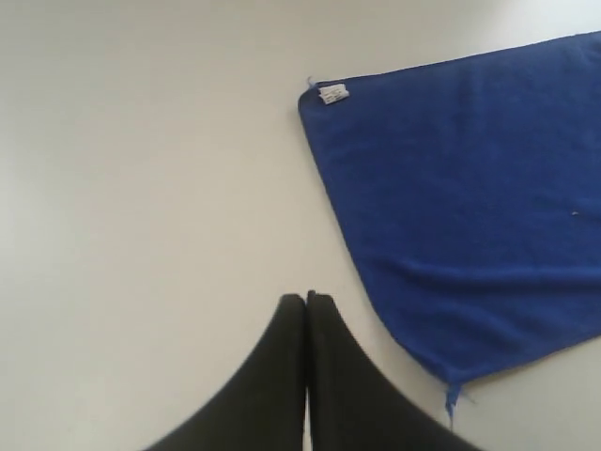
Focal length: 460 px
Operator: In terms of distance from the camera, does the spot at (x=179, y=69) exceed the spot at (x=554, y=225)? (Y/N)
Robot: Y.
Operator: In terms of distance from the camera, does the spot at (x=345, y=115) exceed the spot at (x=576, y=269)? (Y/N)
Robot: Y.
Operator: In terms of distance from the camera, does the spot at (x=98, y=419) exceed the spot at (x=360, y=303)? (Y/N)
Robot: N.
Operator: So how far is the spot at (x=381, y=72) from the spot at (x=179, y=69) in mm?
Robot: About 204 millimetres.
Operator: Distance of the spot at (x=381, y=72) from camera < 900 millimetres? (Y/N)
Robot: Y.
Operator: How much is the distance from the spot at (x=360, y=303) to the spot at (x=554, y=225) in mm?
Robot: About 180 millimetres.
Operator: Measure the straight-line distance from the spot at (x=576, y=269) to the spot at (x=345, y=115). [mm]
Robot: About 234 millimetres.
